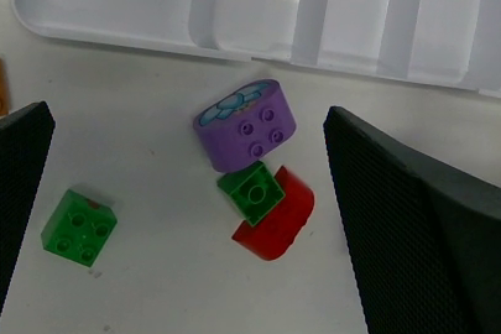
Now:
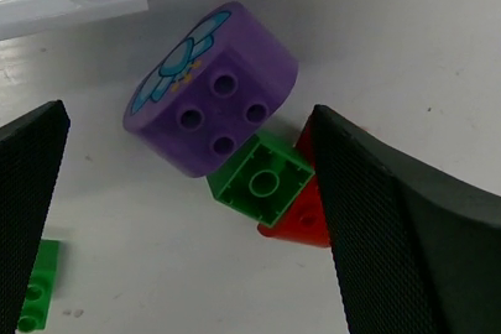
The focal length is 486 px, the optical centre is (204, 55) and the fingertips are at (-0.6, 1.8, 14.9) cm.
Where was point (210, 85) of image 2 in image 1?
[262, 113]
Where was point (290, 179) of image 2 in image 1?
[270, 196]
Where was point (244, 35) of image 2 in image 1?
[279, 94]
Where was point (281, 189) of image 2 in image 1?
[264, 201]
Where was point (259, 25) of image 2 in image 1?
[283, 94]
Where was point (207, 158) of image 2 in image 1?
[246, 157]
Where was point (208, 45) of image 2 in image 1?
[257, 95]
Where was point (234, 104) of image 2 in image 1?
[270, 128]
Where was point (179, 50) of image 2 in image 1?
[231, 98]
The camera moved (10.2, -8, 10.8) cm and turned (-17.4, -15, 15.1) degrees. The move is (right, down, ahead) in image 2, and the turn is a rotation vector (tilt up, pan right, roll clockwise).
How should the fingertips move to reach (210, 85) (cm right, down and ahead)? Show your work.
Match in image 1: (262, 113)
Lens distortion: small
Corrected for the turn = (262, 113) rotated by (17.4, 15, -15.1) degrees = (394, -73)
Disparity in x = 394 − 210 = 184 px
Pixels from centre = 394 − 204 = 190 px
Depth = (focal length × move right − pixels from centre × move ahead) / disparity = (486 × 10.2 − 190 × 10.8) / 184 = (4957.2 − 2052) / 184 = 2905.2 / 184 = 15.8 cm
Right of the camera = (x − centre x) × depth / focal length = (210 − 204) × 15.8 / 486 = 0.2 cm
Down from the camera = (y − centre y) × depth / focal length = (85 − 55) × 15.8 / 486 = 1.0 cm
Offset = (right, down, depth) − fingertips = (0.2, 1.0, 15.8) − (-0.6, 1.8, 14.9) = (0.8, -0.8, 0.9) cm
Between the fingers? maybe
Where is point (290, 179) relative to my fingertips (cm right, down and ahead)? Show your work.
Match in image 1: (270, 196)
Lens distortion: small
Corrected for the turn = (270, 196) rotated by (17.4, 15, -15.1) degrees = (419, 10)
Disparity in y = 10 − 179 = -169 px
Pixels from centre = 10 − 55 = -45 px
Depth = (focal length × move down − pixels from centre × move ahead) / disparity = (486 × (-8) − (-45) × 10.8) / (-169) = (-3888 − (-486)) / (-169) = -3402 / (-169) = 20.1 cm
Right of the camera = (x − centre x) × depth / focal length = (290 − 204) × 20.1 / 486 = 3.6 cm
Down from the camera = (y − centre y) × depth / focal length = (179 − 55) × 20.1 / 486 = 5.1 cm
Offset = (right, down, depth) − fingertips = (3.6, 5.1, 20.1) − (-0.6, 1.8, 14.9) = (4.2, 3.3, 5.2) cm
Between the fingers? no
